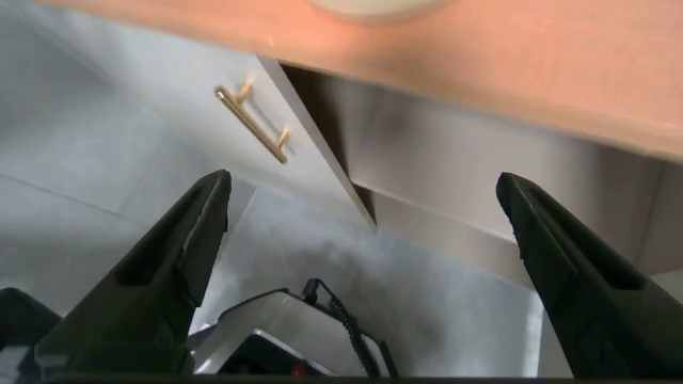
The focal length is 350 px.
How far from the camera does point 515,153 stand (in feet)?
1.609

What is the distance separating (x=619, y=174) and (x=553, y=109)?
0.379 meters

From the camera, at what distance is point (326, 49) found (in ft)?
0.686

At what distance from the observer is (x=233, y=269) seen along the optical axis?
1.007 meters

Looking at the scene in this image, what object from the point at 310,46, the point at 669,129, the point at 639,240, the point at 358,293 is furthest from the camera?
the point at 358,293

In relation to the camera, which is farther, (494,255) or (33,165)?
(494,255)

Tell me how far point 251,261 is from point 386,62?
0.894m

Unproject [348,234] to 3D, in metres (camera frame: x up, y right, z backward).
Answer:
(-0.115, 0.021, -0.947)

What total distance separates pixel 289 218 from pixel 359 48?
32.81 inches

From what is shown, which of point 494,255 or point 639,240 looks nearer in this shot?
point 639,240

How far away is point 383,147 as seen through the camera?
1.749ft

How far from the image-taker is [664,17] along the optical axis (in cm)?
16.8

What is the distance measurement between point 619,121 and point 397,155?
373 mm

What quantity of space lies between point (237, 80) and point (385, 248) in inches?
26.52

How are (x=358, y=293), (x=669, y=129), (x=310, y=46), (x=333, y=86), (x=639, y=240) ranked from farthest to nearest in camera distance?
(x=358, y=293) > (x=333, y=86) > (x=639, y=240) > (x=310, y=46) > (x=669, y=129)

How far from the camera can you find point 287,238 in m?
0.992

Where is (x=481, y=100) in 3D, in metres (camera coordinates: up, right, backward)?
(0.047, 0.072, -0.178)

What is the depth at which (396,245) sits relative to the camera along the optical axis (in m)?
0.900

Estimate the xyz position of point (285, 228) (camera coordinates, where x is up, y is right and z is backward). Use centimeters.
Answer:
(-10.6, -15.9, -100.0)

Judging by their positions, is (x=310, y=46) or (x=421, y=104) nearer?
(x=310, y=46)

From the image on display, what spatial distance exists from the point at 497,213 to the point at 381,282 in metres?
0.480

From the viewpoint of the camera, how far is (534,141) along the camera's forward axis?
490mm

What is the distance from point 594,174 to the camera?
452mm
